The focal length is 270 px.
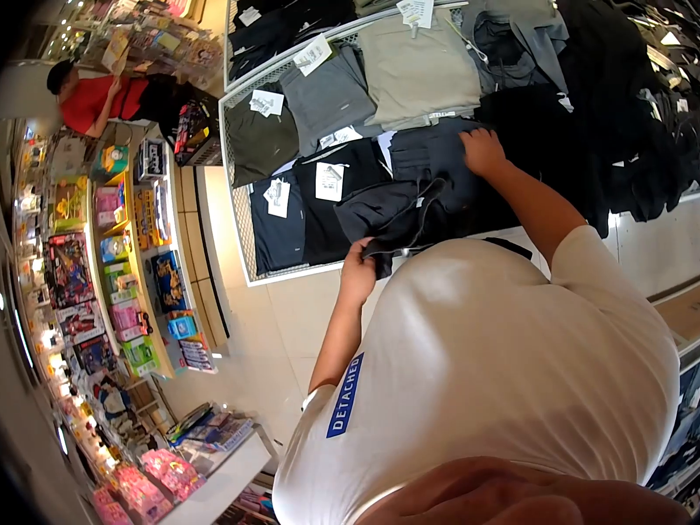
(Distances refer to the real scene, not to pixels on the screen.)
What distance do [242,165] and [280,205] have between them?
0.21 metres

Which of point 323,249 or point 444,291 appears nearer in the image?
point 444,291

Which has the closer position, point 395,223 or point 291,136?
point 395,223

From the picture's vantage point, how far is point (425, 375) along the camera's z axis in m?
0.25

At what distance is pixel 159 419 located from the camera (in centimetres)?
272.2

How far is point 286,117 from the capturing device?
0.81m

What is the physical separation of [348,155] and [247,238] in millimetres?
457

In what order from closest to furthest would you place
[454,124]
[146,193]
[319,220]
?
[454,124] → [319,220] → [146,193]

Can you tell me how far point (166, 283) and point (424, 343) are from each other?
1.94m

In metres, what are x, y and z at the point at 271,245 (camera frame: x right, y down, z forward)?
(-0.278, -0.058, 0.922)

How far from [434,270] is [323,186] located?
484 mm

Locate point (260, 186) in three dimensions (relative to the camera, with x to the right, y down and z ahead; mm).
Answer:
(-324, -270, 902)

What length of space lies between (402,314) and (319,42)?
713mm

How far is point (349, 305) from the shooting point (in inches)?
19.95

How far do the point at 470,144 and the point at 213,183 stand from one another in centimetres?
189.8

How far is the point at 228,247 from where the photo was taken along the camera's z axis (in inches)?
73.95

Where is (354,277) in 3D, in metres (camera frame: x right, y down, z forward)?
(0.008, 0.028, 0.510)

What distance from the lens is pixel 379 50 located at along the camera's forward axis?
57.3cm

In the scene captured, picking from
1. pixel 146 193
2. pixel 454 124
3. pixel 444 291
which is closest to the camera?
pixel 444 291

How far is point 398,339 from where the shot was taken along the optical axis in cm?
32.8

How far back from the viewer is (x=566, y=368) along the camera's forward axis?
0.15 m

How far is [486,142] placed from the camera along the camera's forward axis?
1.654ft
